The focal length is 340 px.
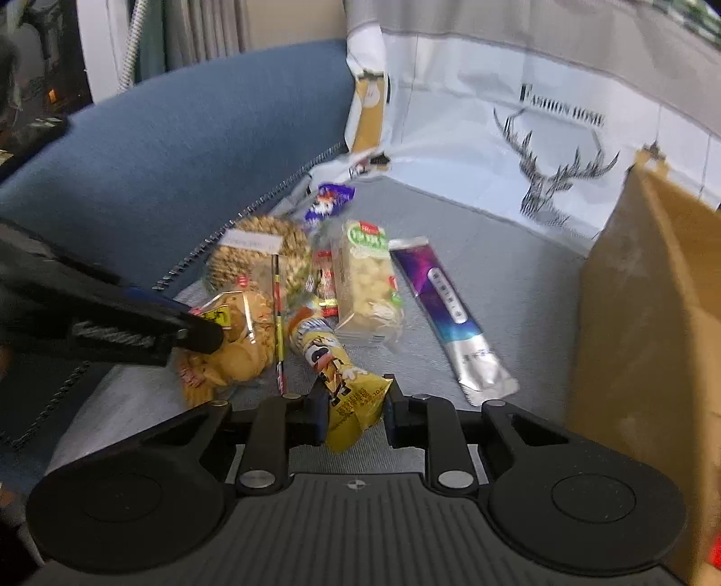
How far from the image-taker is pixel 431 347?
0.233m

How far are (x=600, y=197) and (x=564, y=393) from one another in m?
0.317

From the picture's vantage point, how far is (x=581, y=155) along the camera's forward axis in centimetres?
35.2

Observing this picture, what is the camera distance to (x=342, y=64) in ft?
1.173

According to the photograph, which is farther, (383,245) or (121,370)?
(383,245)

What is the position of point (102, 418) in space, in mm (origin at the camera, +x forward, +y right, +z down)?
(171, -175, 79)

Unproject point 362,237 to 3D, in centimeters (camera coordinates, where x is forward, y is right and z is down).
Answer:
(26.6, 0.4, -5.2)

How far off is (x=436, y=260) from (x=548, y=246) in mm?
141

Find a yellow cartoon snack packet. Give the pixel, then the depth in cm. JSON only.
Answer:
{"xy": [342, 378], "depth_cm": 13.8}

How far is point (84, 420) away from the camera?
167 millimetres

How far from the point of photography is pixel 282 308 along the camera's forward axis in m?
0.204

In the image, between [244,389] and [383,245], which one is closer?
[244,389]

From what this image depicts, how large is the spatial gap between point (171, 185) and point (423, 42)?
0.416 metres

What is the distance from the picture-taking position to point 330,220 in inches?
11.47

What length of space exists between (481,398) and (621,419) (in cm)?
9.8

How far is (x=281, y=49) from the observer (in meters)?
0.334

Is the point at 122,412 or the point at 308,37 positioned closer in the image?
the point at 122,412

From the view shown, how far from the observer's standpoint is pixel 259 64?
0.926 feet
